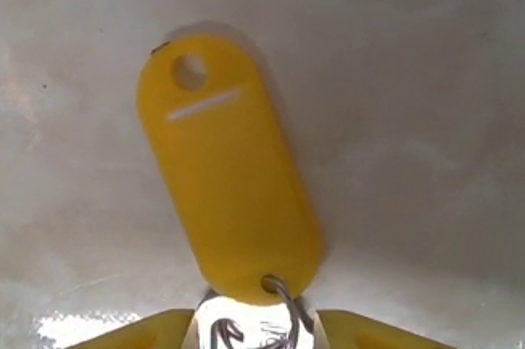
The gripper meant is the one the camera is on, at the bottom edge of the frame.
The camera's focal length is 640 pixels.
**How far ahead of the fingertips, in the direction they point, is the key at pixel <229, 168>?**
Approximately 2.4 centimetres.

